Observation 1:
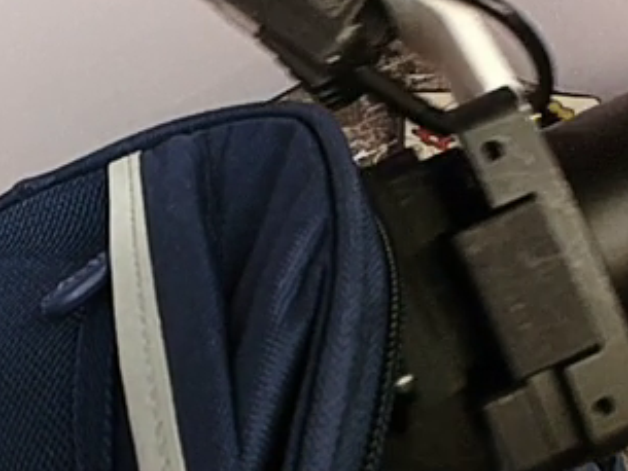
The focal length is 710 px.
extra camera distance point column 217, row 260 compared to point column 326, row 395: 35 millimeters
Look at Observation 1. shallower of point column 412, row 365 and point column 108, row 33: point column 412, row 365
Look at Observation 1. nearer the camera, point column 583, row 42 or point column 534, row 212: point column 534, row 212
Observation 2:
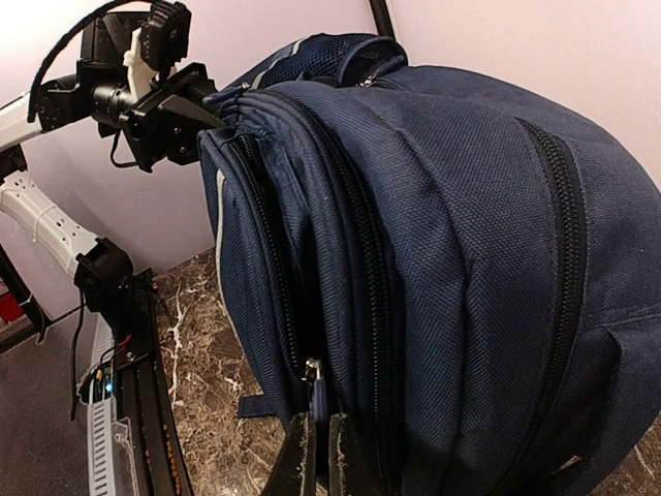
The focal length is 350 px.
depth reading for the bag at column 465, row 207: 88 millimeters
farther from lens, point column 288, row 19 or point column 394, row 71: point column 288, row 19
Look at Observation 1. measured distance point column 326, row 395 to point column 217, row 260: 45 millimeters
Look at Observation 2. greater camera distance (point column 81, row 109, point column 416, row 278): point column 81, row 109
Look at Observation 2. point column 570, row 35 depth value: 405 millimeters
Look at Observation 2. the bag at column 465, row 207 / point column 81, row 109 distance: 379 millimeters
